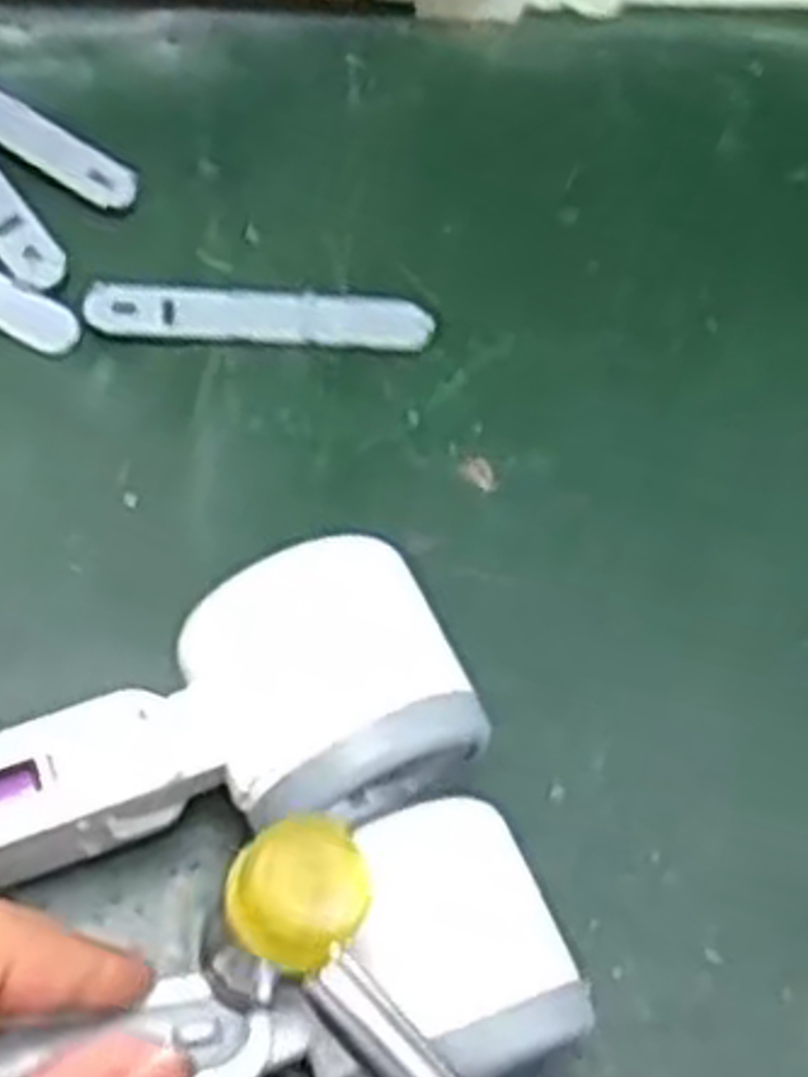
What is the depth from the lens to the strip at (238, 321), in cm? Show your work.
Edges: (82, 308), (436, 326)
True size across the line of sight ~ 9.9 cm
Apparent size = sqrt((436 - 82)**2 + (326 - 308)**2) = 354 px
Focal length ~ 1660 px
Distance from the camera = focal length * true size / apparent size = 1660 * 9.9 / 354 = 46.4 cm
